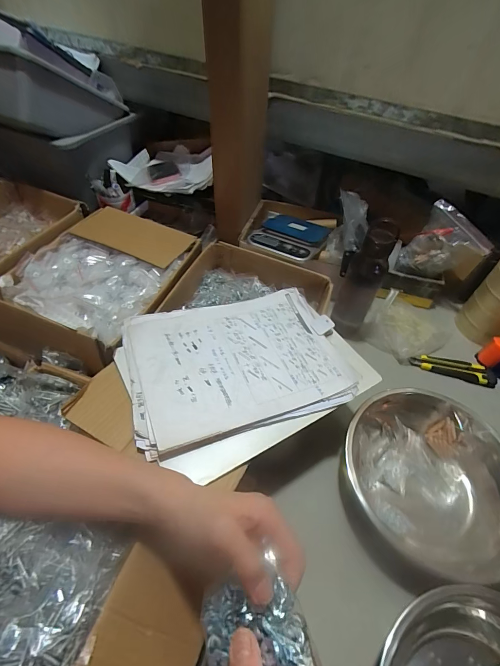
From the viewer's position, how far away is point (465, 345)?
673 mm

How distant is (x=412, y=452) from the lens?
0.54m

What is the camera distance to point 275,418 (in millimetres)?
408

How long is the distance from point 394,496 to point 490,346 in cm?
34.3

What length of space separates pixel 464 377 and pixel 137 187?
0.82 metres

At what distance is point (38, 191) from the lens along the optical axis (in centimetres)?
75.5

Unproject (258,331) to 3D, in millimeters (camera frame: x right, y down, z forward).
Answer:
(13, -2, 507)

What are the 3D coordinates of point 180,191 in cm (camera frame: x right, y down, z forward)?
(-15.5, -31.4, 71.8)

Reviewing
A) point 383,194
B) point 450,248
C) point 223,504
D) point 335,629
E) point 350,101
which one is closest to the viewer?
point 223,504

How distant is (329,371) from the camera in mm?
462

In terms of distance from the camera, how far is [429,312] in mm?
728

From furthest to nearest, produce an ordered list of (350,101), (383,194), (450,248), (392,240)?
(383,194), (450,248), (350,101), (392,240)

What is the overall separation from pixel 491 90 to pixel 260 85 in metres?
0.58

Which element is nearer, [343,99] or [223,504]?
[223,504]

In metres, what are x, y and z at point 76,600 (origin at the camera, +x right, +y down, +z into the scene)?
(-0.155, 0.240, 0.289)

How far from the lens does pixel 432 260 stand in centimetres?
67.3

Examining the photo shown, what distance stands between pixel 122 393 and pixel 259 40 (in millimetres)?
552

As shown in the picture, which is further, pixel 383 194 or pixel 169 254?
pixel 383 194

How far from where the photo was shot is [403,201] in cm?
83.2

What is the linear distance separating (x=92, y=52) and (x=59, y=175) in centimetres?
29.5

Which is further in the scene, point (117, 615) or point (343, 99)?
point (343, 99)

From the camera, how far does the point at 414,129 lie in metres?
0.58

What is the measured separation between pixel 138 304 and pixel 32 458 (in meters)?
0.31
